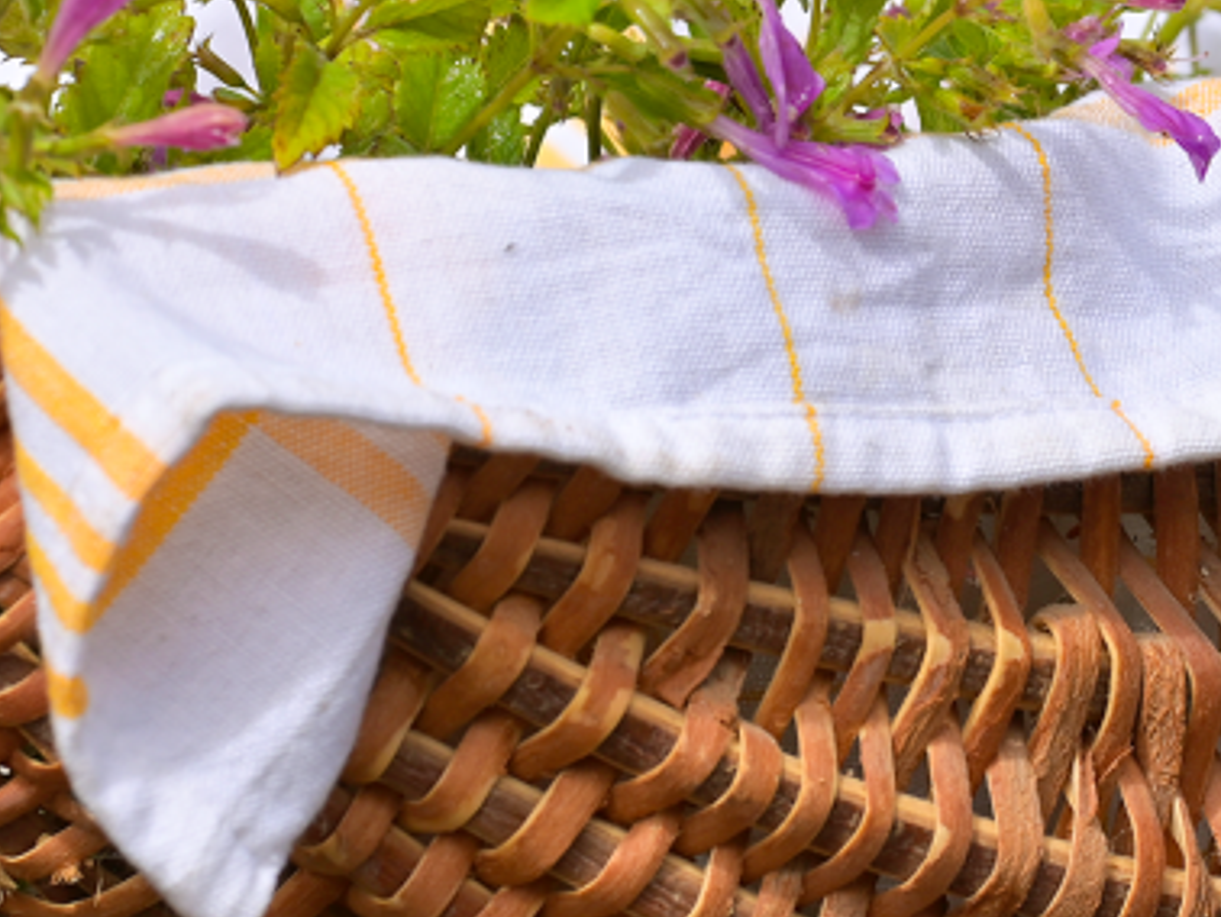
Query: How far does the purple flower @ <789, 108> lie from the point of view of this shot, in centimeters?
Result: Estimated at 45.8 cm.
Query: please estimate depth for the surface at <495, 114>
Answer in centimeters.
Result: Somewhere near 47.7 cm.
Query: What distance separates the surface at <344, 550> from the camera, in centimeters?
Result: Around 42.4 cm.
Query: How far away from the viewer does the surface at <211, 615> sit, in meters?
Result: Estimated at 0.423 m.
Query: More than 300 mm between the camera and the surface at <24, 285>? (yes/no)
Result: Yes
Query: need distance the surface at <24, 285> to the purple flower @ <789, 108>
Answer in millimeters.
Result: 106 mm or so.
